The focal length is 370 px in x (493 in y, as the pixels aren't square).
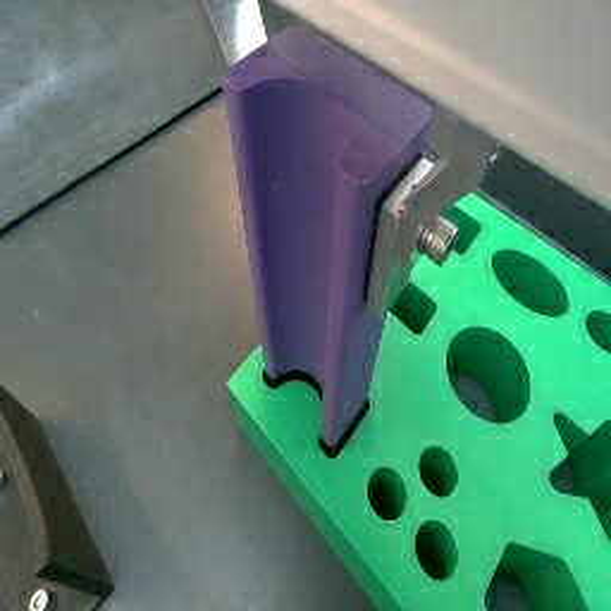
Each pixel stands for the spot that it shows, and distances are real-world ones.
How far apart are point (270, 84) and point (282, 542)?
0.208 metres

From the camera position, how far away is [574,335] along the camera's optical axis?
0.816 ft

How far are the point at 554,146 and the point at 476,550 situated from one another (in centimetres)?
18.2

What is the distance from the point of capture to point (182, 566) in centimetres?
23.6

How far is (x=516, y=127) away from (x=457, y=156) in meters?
0.025

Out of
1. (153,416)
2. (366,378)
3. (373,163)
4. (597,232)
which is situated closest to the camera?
(373,163)

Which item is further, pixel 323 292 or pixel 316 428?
pixel 316 428

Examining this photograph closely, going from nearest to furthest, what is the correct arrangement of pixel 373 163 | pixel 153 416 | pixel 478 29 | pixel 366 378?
1. pixel 478 29
2. pixel 373 163
3. pixel 366 378
4. pixel 153 416

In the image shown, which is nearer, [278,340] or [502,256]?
[278,340]

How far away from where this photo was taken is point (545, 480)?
0.207 m

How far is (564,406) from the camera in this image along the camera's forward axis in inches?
8.91

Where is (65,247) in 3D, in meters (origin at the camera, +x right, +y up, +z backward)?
(-0.227, 0.043, -0.359)

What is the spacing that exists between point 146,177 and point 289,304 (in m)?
0.282

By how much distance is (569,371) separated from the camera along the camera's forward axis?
0.777ft

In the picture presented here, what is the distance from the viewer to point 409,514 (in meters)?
0.201

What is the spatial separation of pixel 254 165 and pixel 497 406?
0.230 metres

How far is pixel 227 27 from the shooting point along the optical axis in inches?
4.96

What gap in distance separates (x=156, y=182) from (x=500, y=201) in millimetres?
357

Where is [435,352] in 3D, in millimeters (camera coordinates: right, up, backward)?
(90, -23, -245)

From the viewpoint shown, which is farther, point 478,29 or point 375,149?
point 375,149

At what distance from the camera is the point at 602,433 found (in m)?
0.232

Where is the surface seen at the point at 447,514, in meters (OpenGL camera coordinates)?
(0.081, -0.085, -0.201)

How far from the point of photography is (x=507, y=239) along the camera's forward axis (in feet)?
0.942
